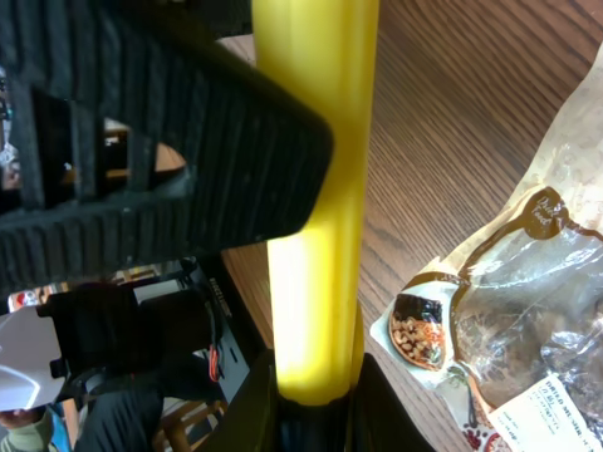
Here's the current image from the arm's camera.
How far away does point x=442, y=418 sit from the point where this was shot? Approximately 9.6 inches.
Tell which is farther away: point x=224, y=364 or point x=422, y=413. Looks like point x=224, y=364.
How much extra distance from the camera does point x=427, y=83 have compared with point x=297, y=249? Something like 6.5 inches.
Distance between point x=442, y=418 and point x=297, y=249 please I get 9.2 inches.
